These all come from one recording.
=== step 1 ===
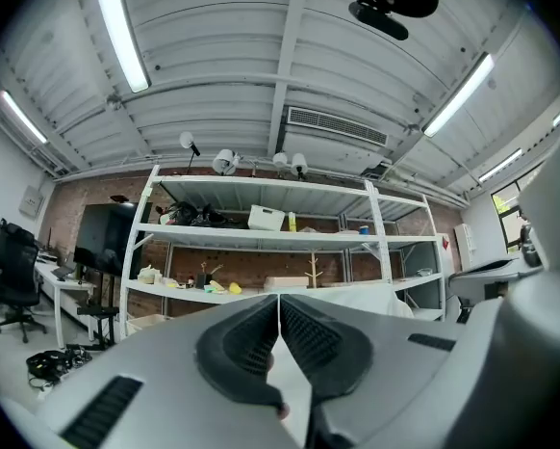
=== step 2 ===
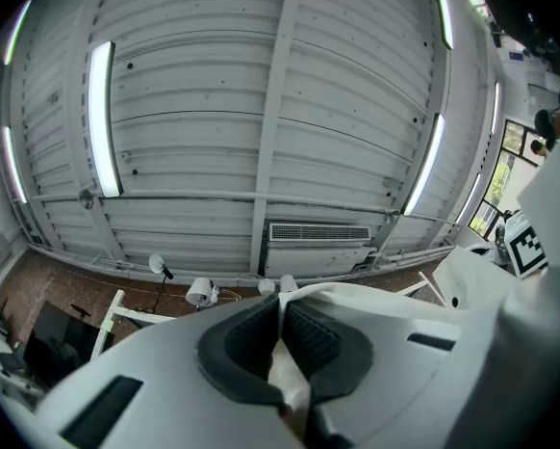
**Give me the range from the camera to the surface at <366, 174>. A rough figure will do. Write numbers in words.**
one hundred forty-seven centimetres

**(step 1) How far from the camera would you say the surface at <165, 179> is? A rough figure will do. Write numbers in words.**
ninety-six centimetres

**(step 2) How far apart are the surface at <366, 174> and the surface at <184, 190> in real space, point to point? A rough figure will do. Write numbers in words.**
one hundred eighty-three centimetres

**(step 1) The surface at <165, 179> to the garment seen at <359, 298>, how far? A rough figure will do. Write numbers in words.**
one hundred thirty-eight centimetres

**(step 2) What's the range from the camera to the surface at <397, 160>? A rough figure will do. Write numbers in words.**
one hundred forty-two centimetres

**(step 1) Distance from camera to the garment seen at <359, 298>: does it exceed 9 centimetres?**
yes

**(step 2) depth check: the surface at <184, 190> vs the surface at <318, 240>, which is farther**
the surface at <318, 240>

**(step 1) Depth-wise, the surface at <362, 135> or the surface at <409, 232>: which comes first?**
the surface at <362, 135>

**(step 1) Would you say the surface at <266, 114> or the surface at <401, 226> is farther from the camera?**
the surface at <401, 226>

